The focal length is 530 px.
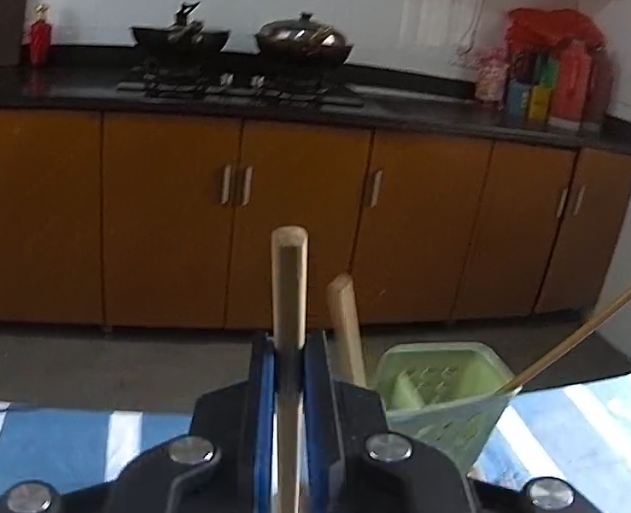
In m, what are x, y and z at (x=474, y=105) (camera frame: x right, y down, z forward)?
(0.657, -0.609, 2.020)

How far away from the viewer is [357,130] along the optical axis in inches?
58.26

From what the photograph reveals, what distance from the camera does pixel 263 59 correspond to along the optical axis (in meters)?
1.610

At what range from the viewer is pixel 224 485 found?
7.6 centimetres

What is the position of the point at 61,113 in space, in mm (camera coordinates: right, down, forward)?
(-680, -377, 1248)

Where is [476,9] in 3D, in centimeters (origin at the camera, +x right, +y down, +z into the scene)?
(69.9, -103.2, 197.6)

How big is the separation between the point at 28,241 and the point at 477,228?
143.7cm

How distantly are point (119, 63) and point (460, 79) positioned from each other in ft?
4.552

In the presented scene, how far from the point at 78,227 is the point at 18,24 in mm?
846

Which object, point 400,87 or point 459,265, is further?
point 400,87

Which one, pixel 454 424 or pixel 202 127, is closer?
pixel 454 424

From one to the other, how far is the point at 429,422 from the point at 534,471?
22.4cm

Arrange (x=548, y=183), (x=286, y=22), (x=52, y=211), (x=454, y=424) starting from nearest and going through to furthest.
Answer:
(x=454, y=424), (x=52, y=211), (x=286, y=22), (x=548, y=183)

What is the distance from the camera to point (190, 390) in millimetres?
1442

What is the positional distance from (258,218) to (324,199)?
20.2 centimetres

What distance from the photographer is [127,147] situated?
4.385 feet

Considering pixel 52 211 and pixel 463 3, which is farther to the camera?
pixel 463 3

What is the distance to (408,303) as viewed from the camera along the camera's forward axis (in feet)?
5.892

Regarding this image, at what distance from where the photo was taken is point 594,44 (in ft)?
6.106

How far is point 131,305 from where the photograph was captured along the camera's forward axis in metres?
1.546

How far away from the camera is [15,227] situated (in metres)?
1.343

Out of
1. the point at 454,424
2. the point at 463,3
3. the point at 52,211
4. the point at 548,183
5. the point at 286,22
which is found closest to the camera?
the point at 454,424

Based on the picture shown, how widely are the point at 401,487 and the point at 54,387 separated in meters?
1.507
